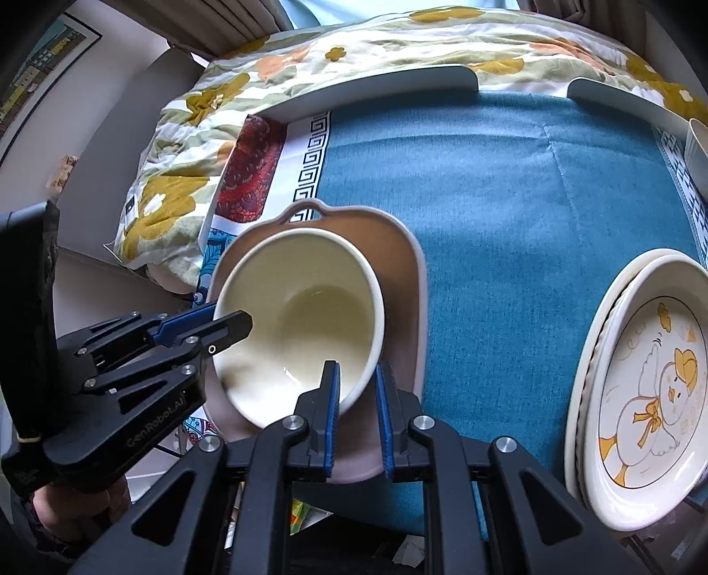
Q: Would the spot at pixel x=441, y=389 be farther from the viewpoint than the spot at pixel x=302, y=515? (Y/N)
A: N
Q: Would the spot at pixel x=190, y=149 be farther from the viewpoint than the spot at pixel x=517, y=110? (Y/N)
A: Y
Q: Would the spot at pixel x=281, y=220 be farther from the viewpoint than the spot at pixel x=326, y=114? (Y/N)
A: N
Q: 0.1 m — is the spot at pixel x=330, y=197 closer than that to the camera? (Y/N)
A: N
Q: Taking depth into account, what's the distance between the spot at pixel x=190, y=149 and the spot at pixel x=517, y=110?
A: about 0.844 m
